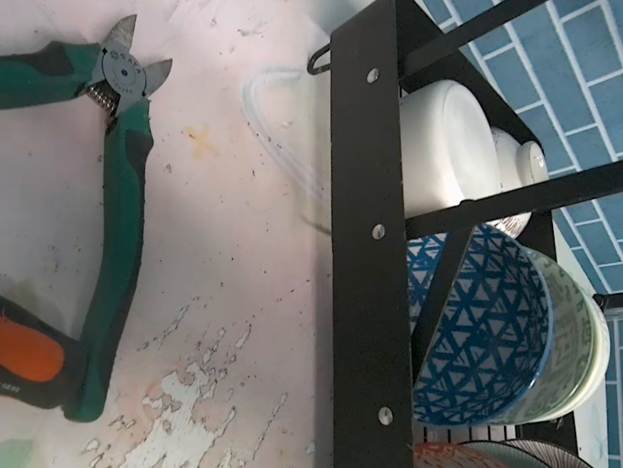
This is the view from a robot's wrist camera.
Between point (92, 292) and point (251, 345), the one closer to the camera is point (92, 292).
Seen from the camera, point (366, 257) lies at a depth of 271 mm.
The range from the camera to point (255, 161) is 289 mm.
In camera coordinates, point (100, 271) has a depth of 192 mm.
